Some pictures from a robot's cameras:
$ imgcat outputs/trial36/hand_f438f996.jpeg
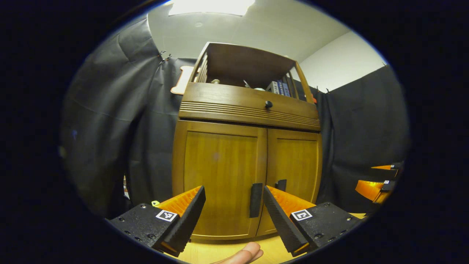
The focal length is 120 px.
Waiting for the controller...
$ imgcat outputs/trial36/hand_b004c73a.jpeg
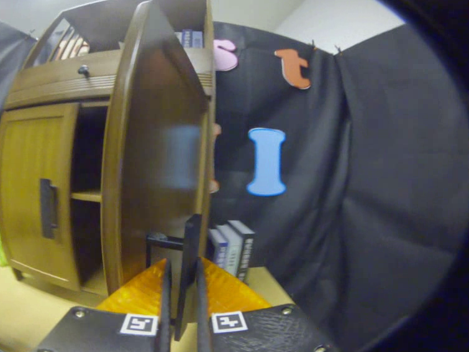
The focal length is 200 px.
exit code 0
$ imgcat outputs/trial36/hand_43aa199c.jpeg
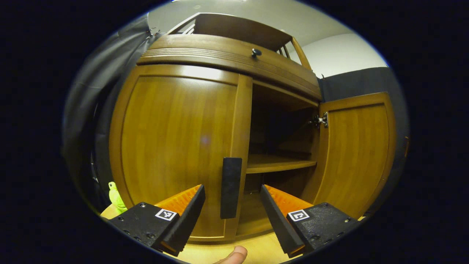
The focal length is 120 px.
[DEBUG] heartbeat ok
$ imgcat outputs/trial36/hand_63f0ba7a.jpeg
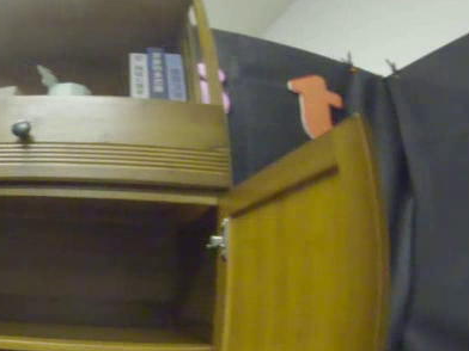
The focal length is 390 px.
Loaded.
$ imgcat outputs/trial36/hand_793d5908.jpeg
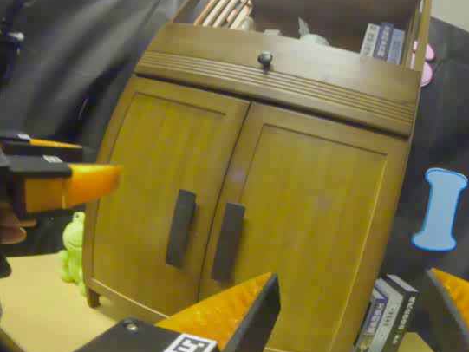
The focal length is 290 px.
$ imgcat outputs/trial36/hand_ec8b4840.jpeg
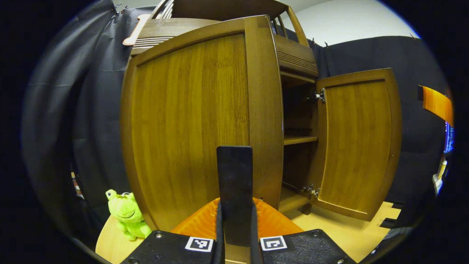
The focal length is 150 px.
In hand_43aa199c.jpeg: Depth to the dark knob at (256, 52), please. 0.215 m
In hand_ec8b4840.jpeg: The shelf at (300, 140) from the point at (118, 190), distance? 0.821 m
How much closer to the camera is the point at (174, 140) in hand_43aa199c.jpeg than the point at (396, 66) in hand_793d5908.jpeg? 0.226 m
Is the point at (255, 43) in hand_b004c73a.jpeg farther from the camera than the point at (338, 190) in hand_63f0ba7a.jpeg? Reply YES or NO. YES
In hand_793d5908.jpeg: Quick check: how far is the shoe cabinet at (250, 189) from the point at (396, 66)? 0.358 m
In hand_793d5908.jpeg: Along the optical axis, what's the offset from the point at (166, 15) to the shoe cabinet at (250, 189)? -0.532 m
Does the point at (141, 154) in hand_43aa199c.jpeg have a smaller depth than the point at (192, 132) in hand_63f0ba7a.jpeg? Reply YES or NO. YES
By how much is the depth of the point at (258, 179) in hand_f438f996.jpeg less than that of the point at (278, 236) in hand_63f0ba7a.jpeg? 0.068 m
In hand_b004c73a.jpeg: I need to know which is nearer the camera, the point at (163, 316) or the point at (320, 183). The point at (163, 316)
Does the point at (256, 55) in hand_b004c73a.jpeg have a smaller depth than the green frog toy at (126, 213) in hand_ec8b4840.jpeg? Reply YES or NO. NO
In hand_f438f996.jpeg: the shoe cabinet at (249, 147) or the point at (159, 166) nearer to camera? The shoe cabinet at (249, 147)
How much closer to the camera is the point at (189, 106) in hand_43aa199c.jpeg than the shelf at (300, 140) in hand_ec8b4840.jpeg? 0.206 m
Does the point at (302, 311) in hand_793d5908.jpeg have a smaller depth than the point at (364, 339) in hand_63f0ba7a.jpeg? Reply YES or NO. NO
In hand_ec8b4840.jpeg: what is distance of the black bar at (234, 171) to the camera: 0.109 m
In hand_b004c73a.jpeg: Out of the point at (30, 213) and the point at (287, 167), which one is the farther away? The point at (287, 167)
